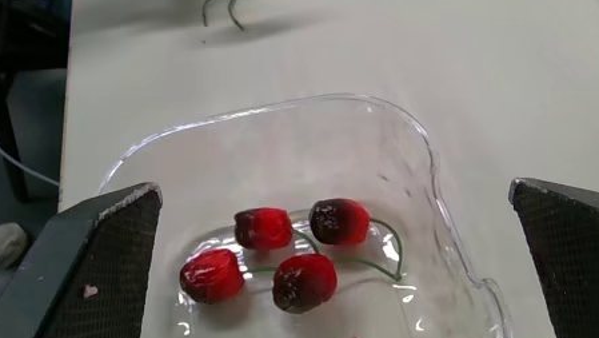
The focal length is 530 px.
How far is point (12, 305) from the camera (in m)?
0.060
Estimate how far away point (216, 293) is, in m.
0.264
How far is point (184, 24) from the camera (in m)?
0.418
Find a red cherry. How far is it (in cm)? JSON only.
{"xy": [212, 278], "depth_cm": 26.3}
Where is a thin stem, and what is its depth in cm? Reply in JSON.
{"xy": [399, 245], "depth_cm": 28.1}
